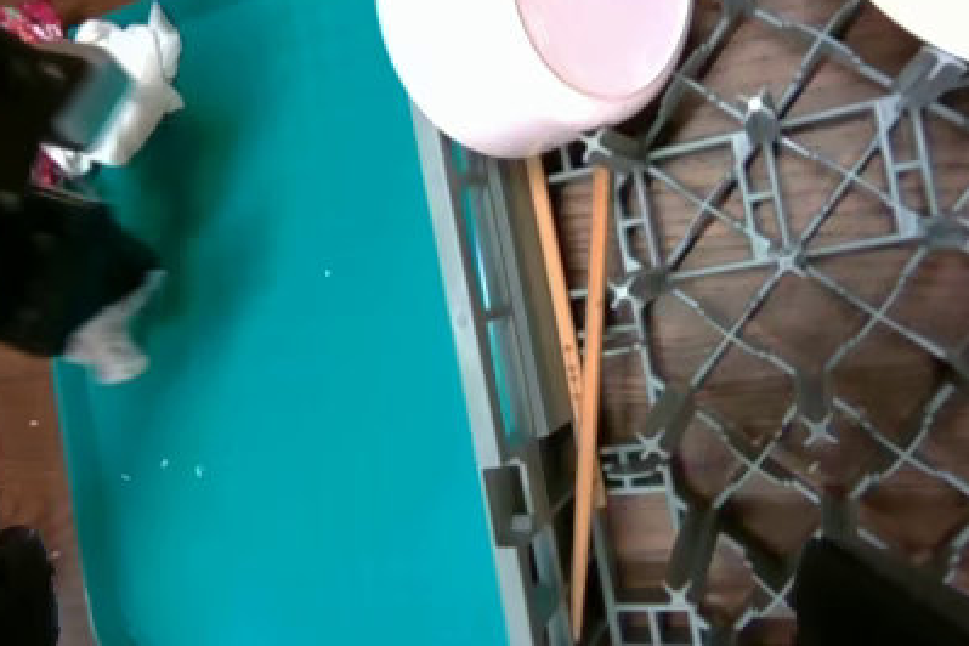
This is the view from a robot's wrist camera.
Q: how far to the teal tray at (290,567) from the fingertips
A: 0.379 m away.
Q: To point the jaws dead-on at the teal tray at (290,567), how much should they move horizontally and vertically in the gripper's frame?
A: You'd move 0.078 m left and 0.259 m down.
